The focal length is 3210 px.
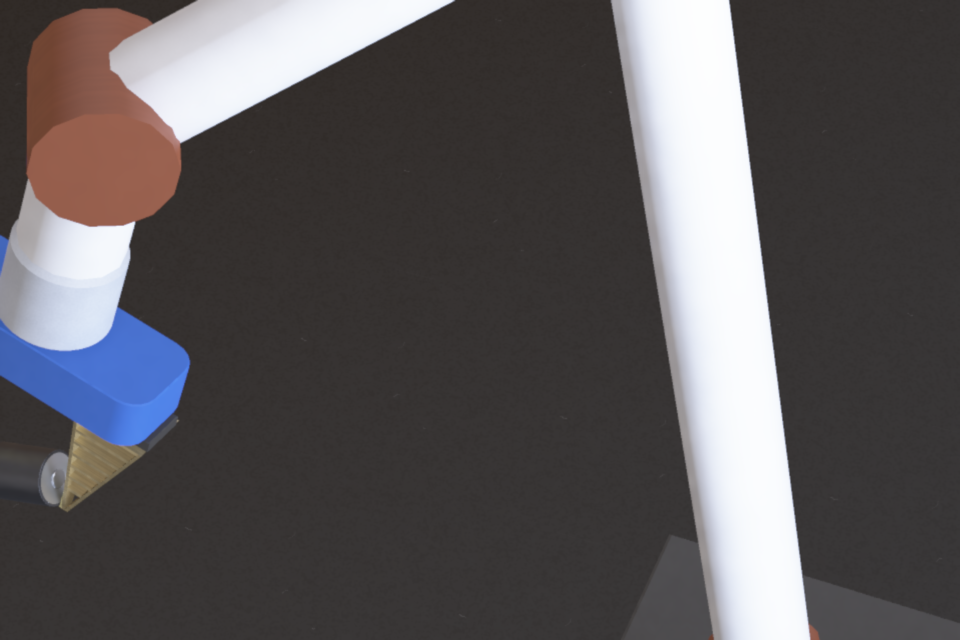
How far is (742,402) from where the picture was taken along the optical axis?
1.443 m

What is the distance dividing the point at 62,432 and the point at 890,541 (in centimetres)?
76.4

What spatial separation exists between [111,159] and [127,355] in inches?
4.90

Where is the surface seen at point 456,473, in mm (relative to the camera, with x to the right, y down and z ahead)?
(-22, 141, 2945)

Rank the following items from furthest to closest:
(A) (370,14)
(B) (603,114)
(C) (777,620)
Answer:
(B) (603,114), (C) (777,620), (A) (370,14)

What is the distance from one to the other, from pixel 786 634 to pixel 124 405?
377 mm

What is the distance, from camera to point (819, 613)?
1831 millimetres

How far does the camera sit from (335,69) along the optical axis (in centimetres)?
335.0

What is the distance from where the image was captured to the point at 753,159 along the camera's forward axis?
3.275 metres

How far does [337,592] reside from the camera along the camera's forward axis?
2.836 meters

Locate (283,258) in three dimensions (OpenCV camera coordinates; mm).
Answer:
(-192, -60, 3141)

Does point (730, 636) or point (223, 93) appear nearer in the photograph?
point (223, 93)

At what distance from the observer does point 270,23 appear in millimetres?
1274

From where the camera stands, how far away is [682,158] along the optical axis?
1337mm

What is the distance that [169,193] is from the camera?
1.311m

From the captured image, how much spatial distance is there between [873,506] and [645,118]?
1.652 meters

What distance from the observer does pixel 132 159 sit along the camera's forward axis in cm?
129.6

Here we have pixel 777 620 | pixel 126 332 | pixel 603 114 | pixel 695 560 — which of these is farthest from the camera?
pixel 603 114

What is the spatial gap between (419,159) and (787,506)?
1772 mm

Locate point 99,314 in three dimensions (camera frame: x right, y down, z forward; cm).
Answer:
(-16.2, -0.2, 137.2)

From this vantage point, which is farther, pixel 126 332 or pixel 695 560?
pixel 695 560

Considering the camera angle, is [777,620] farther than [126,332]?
Yes

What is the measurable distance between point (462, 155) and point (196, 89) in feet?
6.486
